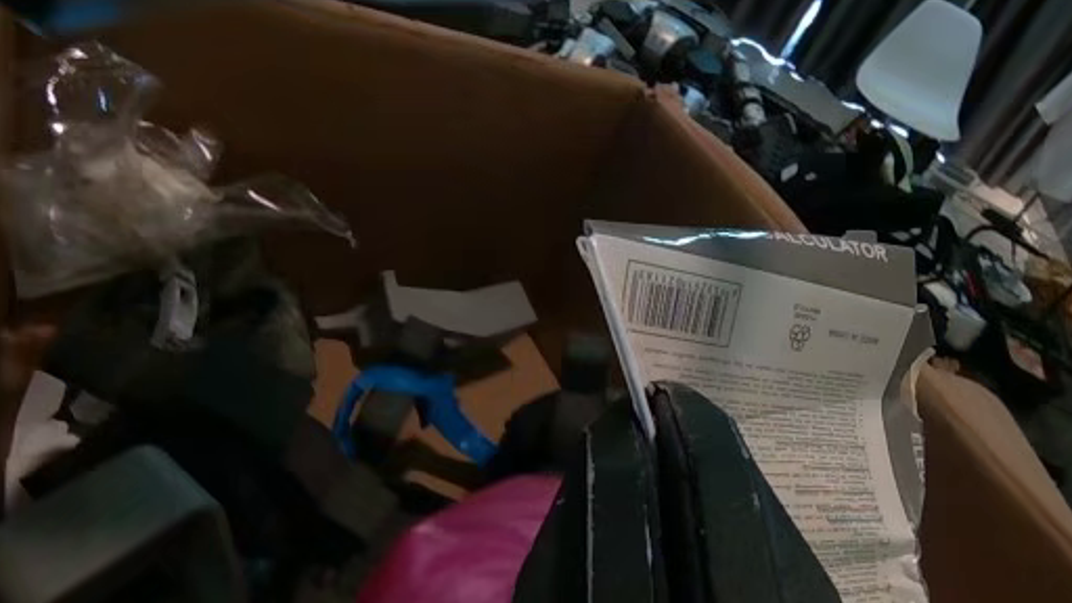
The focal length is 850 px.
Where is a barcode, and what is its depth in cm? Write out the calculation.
Location: (683, 304)
Edges: (672, 335), (685, 272)
Apparent size = √((685 − 672)² + (335 − 272)²) = 64 px
Real size ≈ 1.0 cm
Depth = focal length × real size ÷ apparent size = 850 × 1.0 ÷ 64 = 13.3 cm
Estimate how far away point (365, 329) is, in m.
0.435
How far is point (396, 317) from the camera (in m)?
0.429
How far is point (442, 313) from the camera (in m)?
0.450
